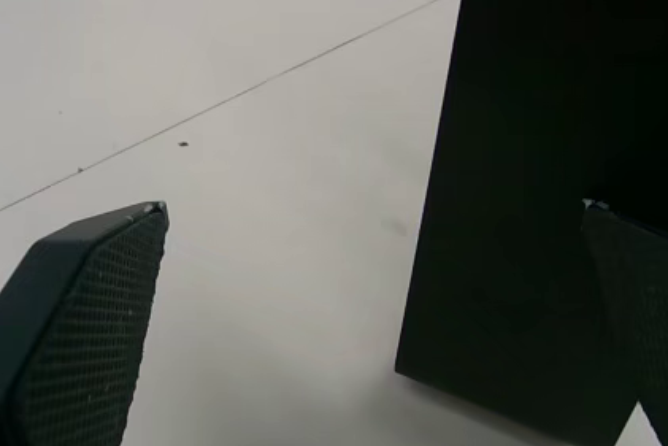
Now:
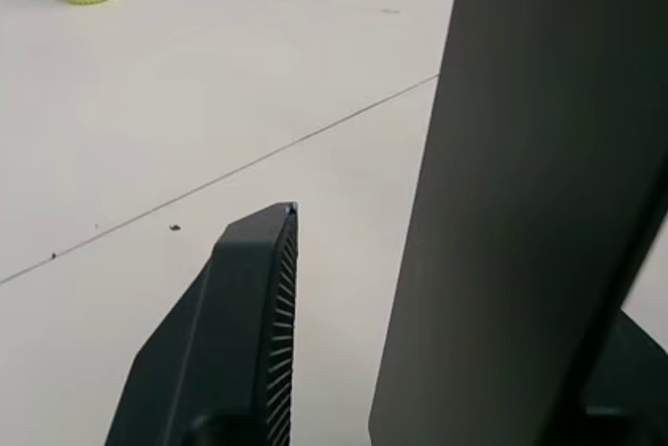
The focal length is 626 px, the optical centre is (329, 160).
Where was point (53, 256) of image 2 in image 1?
[79, 170]
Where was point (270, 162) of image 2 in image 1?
[262, 89]
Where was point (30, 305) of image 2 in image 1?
[65, 207]
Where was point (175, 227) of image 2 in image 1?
[183, 144]
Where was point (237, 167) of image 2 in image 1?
[233, 94]
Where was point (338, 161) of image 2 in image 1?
[322, 86]
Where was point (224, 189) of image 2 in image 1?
[223, 112]
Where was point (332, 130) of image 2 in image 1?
[315, 62]
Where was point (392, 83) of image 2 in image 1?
[368, 21]
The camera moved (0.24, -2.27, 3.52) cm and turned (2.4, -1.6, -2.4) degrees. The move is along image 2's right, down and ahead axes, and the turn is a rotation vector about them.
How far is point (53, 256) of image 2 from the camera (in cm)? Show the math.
Match in image 1: (79, 170)
Lens distortion: small
Corrected for the turn = (79, 170) rotated by (-2.4, 1.6, 2.4) degrees = (98, 186)
Parallax in y = 186 - 256 = -70 px
Pixels from centre = 186 - 160 = 26 px
Depth = (focal length * move down - pixels from centre * move ahead) / parallax = (626 * (-2.27) - 26 * 3.52) / (-70) = (-1421.02 - 91.52) / (-70) = -1512.54 / (-70) = 21.6 cm
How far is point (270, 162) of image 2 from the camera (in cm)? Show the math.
Match in image 1: (262, 89)
Lens distortion: small
Corrected for the turn = (262, 89) rotated by (-2.4, 1.6, 2.4) degrees = (282, 113)
Parallax in y = 113 - 162 = -49 px
Pixels from centre = 113 - 160 = -47 px
Depth = (focal length * move down - pixels from centre * move ahead) / parallax = (626 * (-2.27) - (-47) * 3.52) / (-49) = (-1421.02 - (-165.44)) / (-49) = -1255.58 / (-49) = 25.6 cm
